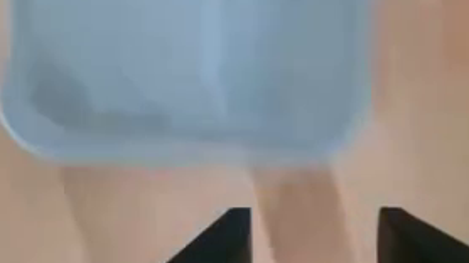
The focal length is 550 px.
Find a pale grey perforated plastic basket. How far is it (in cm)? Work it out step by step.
Position in the image: (189, 4)
Opposite edges: (10, 4), (370, 4)
Size in pixels = 370 - 10 = 360 px
Physical size: about 19.2 cm
Depth = focal length * physical size / size in pixels = 550 * 19.2 / 360 = 29.3 cm
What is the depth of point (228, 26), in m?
0.287
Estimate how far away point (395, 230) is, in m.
0.095
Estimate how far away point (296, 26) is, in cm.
30.2
